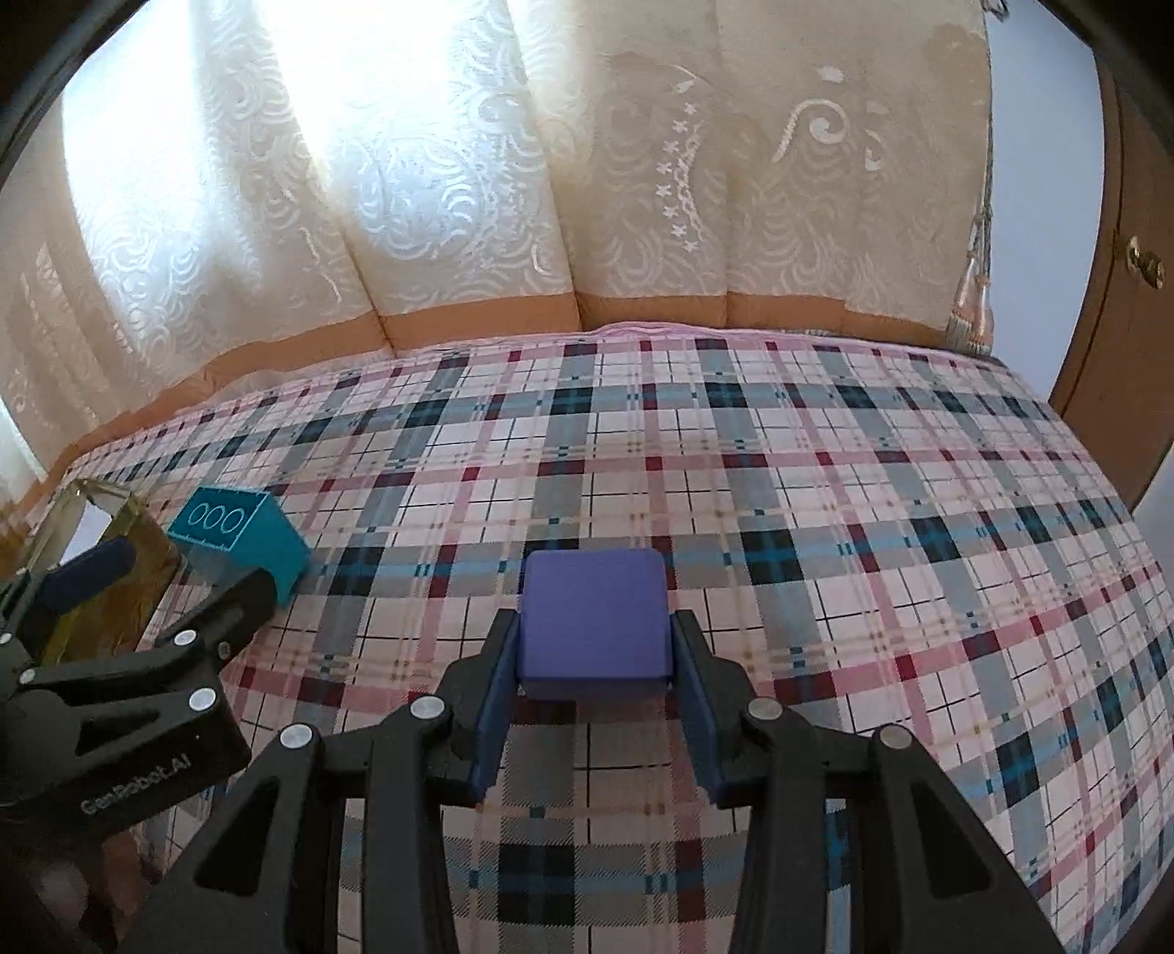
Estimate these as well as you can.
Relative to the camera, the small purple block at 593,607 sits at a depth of 114 millimetres.
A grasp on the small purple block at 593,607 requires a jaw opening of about 38 millimetres.
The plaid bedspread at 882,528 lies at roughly 164 millimetres from the camera.
